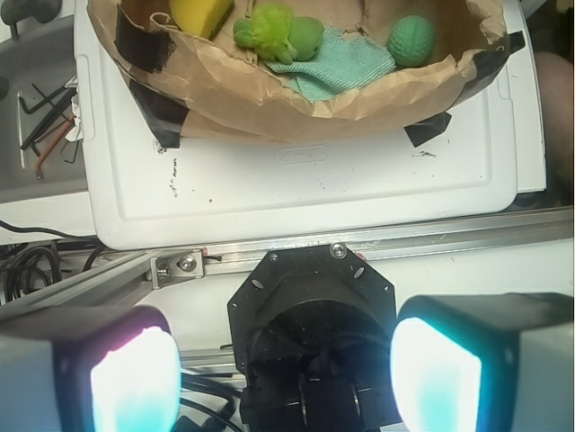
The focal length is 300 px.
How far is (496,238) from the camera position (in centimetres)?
26.9

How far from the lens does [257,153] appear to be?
0.899 ft

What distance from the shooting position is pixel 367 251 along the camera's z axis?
0.900 feet

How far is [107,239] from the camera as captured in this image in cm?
27.7
